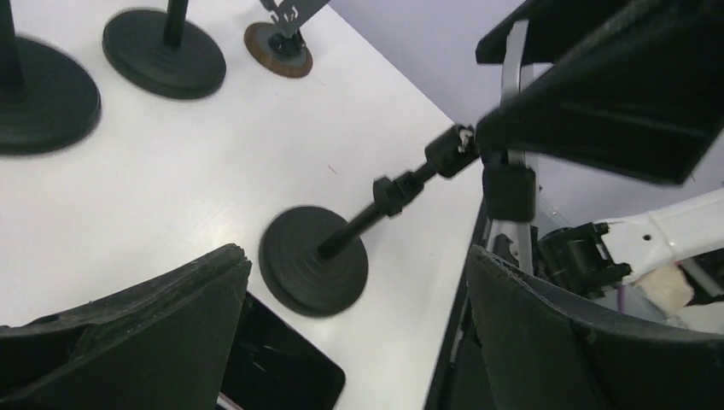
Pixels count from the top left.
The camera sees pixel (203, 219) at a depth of 12.7 in.
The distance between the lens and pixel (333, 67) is 21.5 in.
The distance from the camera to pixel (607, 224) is 15.3 in.
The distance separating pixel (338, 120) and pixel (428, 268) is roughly 8.8 in.
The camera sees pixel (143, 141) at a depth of 12.8 in.
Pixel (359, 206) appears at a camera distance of 17.2 in.
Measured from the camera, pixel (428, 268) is 17.7 in away.
